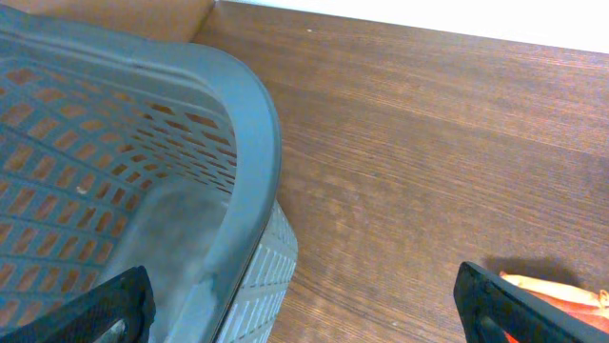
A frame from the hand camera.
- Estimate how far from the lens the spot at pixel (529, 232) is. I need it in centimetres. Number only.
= 34.4
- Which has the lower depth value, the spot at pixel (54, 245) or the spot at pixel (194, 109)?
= spot at pixel (194, 109)
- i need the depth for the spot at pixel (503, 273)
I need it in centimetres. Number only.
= 33.4
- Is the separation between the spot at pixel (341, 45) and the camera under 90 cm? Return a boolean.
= true
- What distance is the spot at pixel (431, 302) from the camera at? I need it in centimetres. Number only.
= 34.0
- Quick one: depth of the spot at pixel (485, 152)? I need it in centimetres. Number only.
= 38.5
